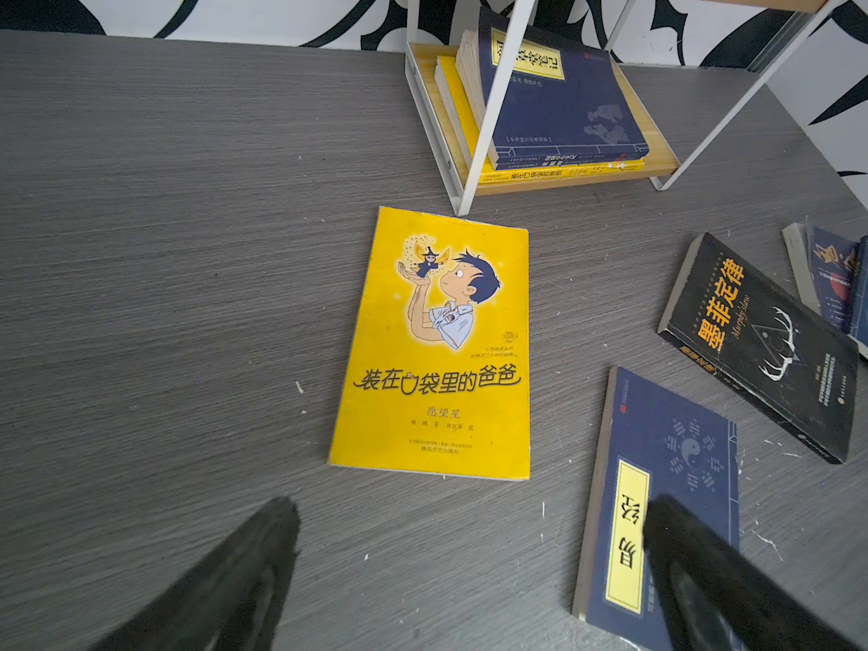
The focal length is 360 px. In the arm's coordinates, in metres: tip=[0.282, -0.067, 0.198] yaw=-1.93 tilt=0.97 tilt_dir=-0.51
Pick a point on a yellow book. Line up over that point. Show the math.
Yellow book: pixel (435, 412)
Where the gripper would land: (408, 521)
Error right in the picture ≈ 0.015 m
Error up in the picture ≈ 0.069 m
Picture right, in the arm's axes = (cos(yaw), sin(yaw)) = (cos(-1.93), sin(-1.93)) = (-0.352, -0.936)
Picture up, in the arm's axes = (-sin(yaw), cos(yaw)) = (0.936, -0.352)
Move = error right · picture right + error up · picture up = 0.015 · (-0.352, -0.936) + 0.069 · (0.936, -0.352) = (0.059, -0.038) m
Target = tip + move = (0.282, -0.067) + (0.059, -0.038) = (0.341, -0.105) m
Distance to move = √(0.059² + (-0.038)²) = 0.070 m
Lined up before the move (within 0.02 m)? 0.070 ≥ 0.02, so no
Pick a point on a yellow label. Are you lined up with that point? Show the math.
Yellow label: pixel (624, 593)
Where the gripper would land: (408, 521)
Error right in the picture ≈ 0.154 m
Error up in the picture ≈ -0.044 m
Picture right, in the arm's axes = (cos(yaw), sin(yaw)) = (cos(-1.93), sin(-1.93)) = (-0.352, -0.936)
Picture up, in the arm's axes = (-sin(yaw), cos(yaw)) = (0.936, -0.352)
Move = error right · picture right + error up · picture up = 0.154 · (-0.352, -0.936) + (-0.044) · (0.936, -0.352) = (-0.095, -0.129) m
Target = tip + move = (0.282, -0.067) + (-0.095, -0.129) = (0.187, -0.196) m
Distance to move = √((-0.095)² + (-0.129)²) = 0.160 m
Lined up (within 0.02 m)? 0.160 ≥ 0.02, so no
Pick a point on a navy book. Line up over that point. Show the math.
Navy book: pixel (667, 446)
Where the gripper would land: (408, 521)
Error right in the picture ≈ 0.221 m
Error up in the picture ≈ 0.052 m
Picture right, in the arm's axes = (cos(yaw), sin(yaw)) = (cos(-1.93), sin(-1.93)) = (-0.352, -0.936)
Picture up, in the arm's axes = (-sin(yaw), cos(yaw)) = (0.936, -0.352)
Move = error right · picture right + error up · picture up = 0.221 · (-0.352, -0.936) + 0.052 · (0.936, -0.352) = (-0.029, -0.225) m
Target = tip + move = (0.282, -0.067) + (-0.029, -0.225) = (0.253, -0.292) m
Distance to move = √((-0.029)² + (-0.225)²) = 0.227 m
Lined up before the move (within 0.02 m)? 0.227 ≥ 0.02, so no
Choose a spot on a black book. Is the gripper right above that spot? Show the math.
Black book: pixel (735, 321)
Where the gripper would land: (408, 521)
Error right in the picture ≈ 0.336 m
Error up in the picture ≈ 0.173 m
Picture right, in the arm's axes = (cos(yaw), sin(yaw)) = (cos(-1.93), sin(-1.93)) = (-0.352, -0.936)
Picture up, in the arm's axes = (-sin(yaw), cos(yaw)) = (0.936, -0.352)
Move = error right · picture right + error up · picture up = 0.336 · (-0.352, -0.936) + 0.173 · (0.936, -0.352) = (0.044, -0.375) m
Target = tip + move = (0.282, -0.067) + (0.044, -0.375) = (0.326, -0.442) m
Distance to move = √(0.044² + (-0.375)²) = 0.378 m
Lined up (within 0.02 m)? 0.378 ≥ 0.02, so no
